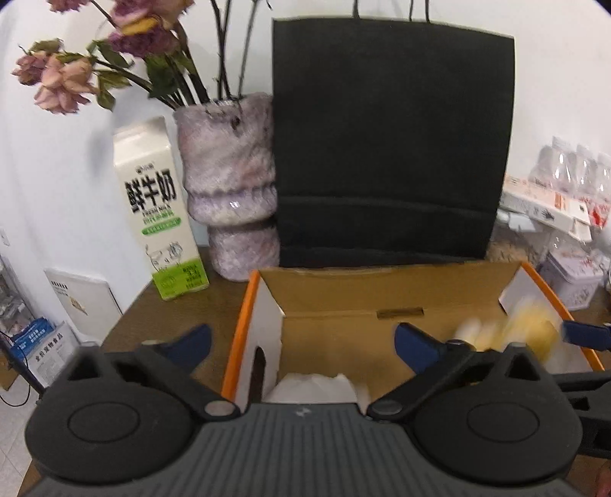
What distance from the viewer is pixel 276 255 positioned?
0.389m

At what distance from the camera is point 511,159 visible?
1.075ft

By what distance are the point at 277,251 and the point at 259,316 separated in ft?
0.466

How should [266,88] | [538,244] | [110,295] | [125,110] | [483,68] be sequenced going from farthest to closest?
[110,295]
[125,110]
[266,88]
[538,244]
[483,68]

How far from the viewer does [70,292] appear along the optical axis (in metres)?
0.732

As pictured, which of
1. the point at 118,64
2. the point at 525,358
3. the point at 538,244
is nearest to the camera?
the point at 525,358

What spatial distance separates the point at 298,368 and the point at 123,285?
60.8 cm

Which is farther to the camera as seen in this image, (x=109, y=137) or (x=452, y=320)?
(x=109, y=137)

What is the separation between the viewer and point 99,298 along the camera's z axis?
697 mm

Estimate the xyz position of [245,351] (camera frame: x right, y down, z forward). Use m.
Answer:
(-0.047, 0.076, 0.214)

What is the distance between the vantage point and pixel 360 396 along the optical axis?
0.236 m

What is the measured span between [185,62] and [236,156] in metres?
0.119

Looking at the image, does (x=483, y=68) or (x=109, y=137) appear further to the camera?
(x=109, y=137)

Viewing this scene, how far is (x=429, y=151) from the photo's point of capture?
25.4 centimetres

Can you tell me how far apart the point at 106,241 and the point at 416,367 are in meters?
0.703

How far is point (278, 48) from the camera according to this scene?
228 millimetres

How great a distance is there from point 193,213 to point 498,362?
336 mm

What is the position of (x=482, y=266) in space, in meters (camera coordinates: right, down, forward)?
(0.203, 0.013, 0.280)

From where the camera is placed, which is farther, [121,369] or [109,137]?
[109,137]

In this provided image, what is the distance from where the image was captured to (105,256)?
1.970 ft

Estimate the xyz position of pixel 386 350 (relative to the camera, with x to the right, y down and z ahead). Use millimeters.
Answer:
(86, 100, 279)

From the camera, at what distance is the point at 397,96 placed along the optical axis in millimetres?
233

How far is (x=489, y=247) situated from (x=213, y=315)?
360 mm
